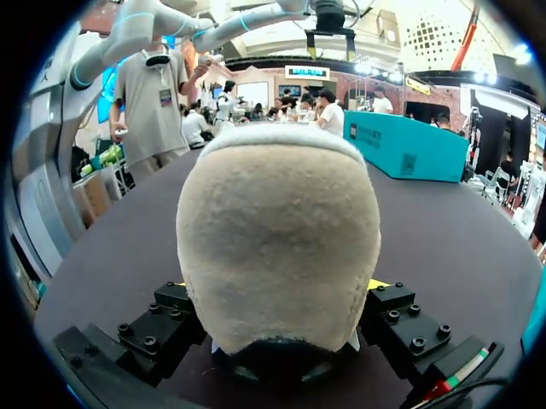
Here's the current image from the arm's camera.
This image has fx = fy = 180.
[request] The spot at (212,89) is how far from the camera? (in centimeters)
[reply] 369.1cm
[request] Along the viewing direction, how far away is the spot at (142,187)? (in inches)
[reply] 13.8in
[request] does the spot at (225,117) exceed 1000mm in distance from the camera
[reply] yep
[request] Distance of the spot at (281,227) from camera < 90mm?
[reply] yep
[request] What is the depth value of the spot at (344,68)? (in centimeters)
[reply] 446.9cm
